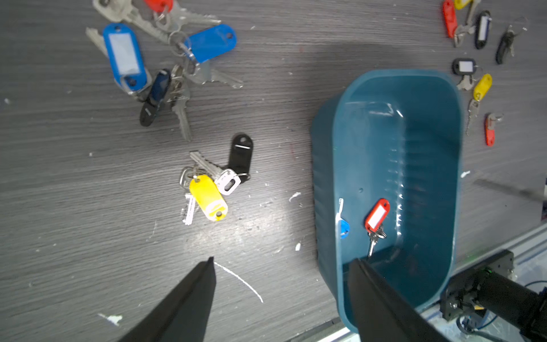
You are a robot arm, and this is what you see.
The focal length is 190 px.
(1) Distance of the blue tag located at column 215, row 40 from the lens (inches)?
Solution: The camera is 6.9 in from the blue tag located at column 215, row 40.
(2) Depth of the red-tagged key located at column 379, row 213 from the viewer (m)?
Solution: 0.258 m or so.
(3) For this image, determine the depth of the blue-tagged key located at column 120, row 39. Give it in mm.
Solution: That's 152 mm.
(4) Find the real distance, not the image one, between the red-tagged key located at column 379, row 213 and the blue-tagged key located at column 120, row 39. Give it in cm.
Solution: That's roughly 32.2 cm.
